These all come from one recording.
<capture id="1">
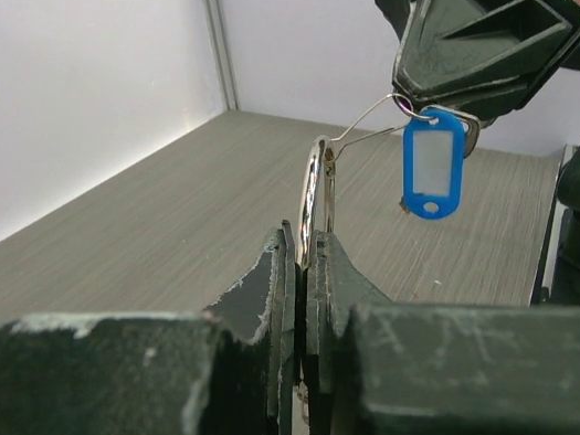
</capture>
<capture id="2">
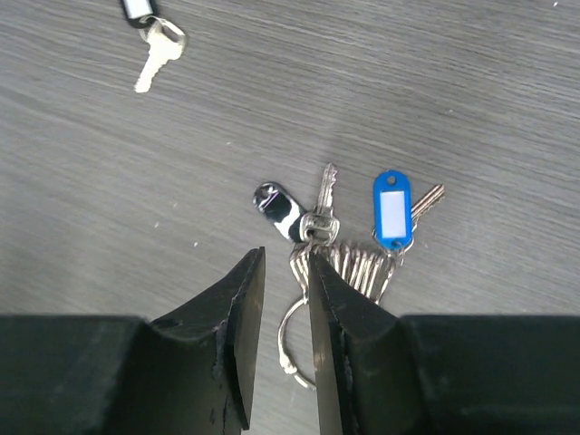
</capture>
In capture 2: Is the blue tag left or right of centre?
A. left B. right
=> B
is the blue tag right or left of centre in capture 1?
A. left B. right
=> B
